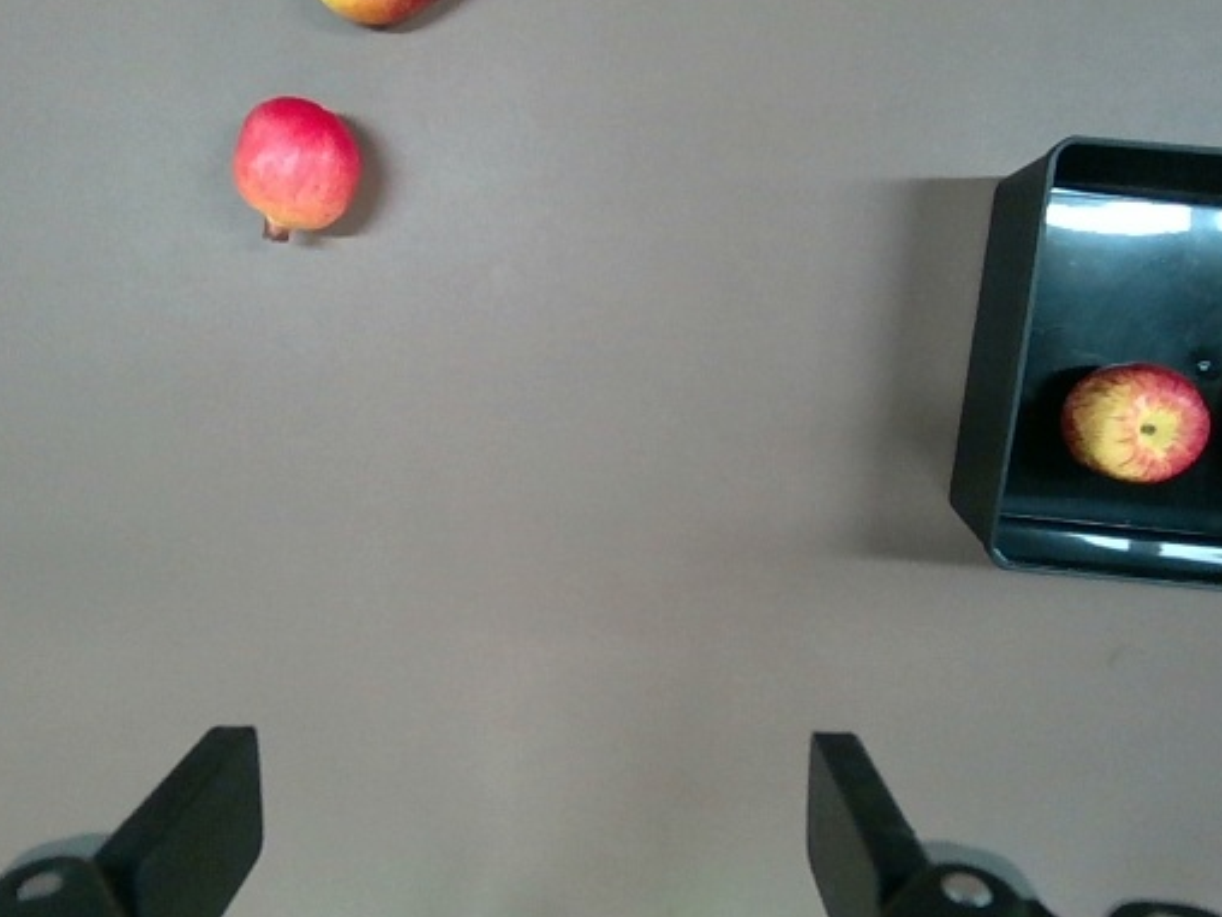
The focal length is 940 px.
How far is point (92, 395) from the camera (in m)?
0.65
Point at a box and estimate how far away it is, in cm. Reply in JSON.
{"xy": [1179, 258], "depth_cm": 59.9}
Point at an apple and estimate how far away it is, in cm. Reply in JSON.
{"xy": [1131, 417], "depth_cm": 55.1}
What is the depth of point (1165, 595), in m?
0.63
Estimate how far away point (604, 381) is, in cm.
62.8
